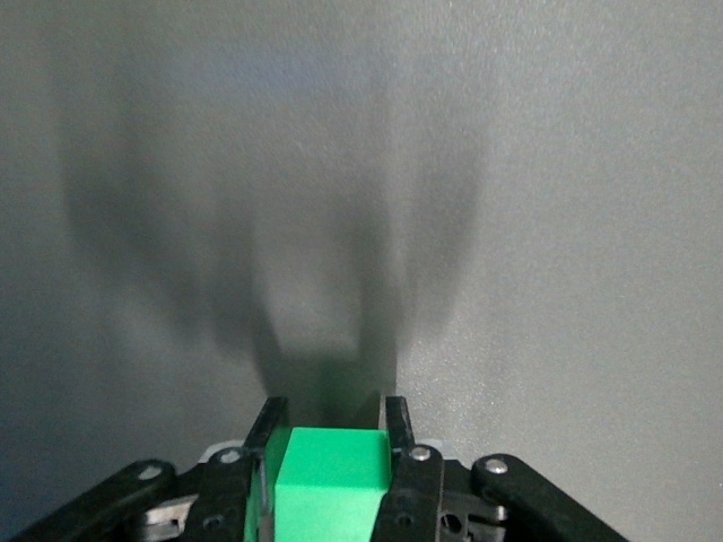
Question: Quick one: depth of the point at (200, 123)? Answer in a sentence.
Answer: The distance between the camera and the point at (200, 123) comes out to 14.1 cm.

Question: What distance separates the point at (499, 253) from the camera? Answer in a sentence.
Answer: The camera is separated from the point at (499, 253) by 15.2 cm.

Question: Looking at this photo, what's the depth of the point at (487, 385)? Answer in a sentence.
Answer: The z-distance from the camera to the point at (487, 385) is 16.7 cm.

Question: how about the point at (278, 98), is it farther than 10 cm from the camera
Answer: yes

